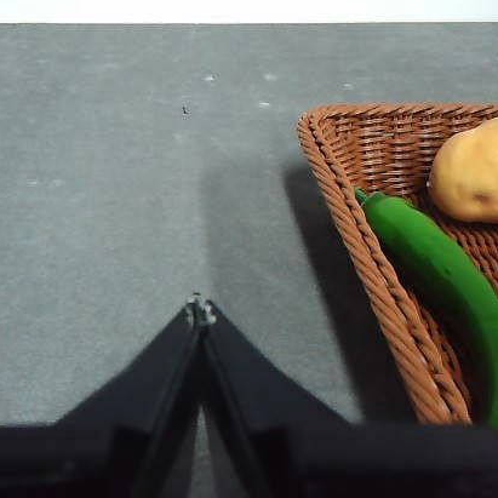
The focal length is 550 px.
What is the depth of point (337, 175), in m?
0.291
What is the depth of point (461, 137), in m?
0.325
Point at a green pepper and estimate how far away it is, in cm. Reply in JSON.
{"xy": [427, 256], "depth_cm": 27.4}
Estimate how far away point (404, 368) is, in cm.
19.2
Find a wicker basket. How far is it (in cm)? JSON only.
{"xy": [381, 146], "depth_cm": 36.9}
